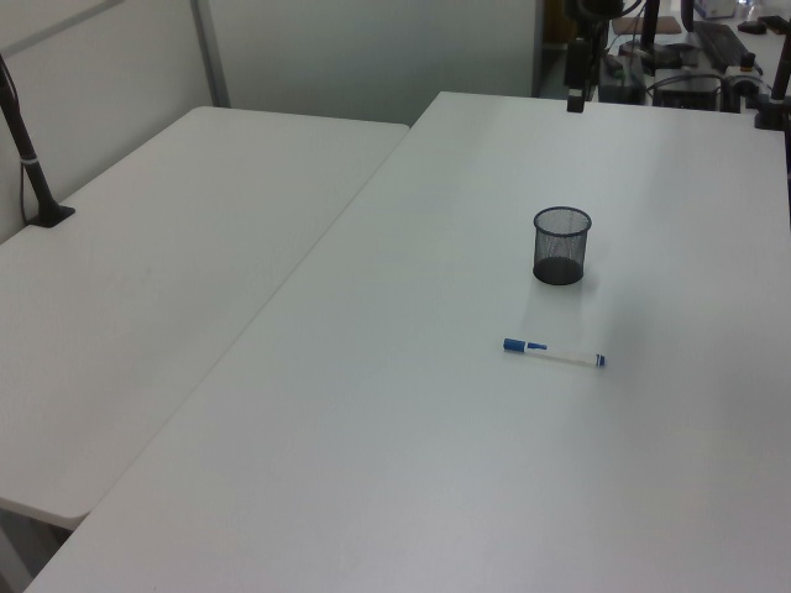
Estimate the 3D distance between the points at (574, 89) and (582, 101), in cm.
2.3
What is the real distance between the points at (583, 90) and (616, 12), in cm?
10.0
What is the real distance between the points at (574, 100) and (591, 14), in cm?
10.8
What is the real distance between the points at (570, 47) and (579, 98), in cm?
7.2
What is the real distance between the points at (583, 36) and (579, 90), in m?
0.067
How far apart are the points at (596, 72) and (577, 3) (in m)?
0.143
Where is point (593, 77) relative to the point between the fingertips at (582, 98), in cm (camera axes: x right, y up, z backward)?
2.1, 3.5, -2.1
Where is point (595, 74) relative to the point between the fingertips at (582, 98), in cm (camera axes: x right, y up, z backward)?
2.2, 3.8, -1.9
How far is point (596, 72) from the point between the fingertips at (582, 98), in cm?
4.9
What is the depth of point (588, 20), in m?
0.937
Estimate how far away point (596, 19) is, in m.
0.934
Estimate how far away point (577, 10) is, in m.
0.936
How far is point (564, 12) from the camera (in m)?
0.959
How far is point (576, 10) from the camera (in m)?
0.938
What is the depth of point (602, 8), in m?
0.926
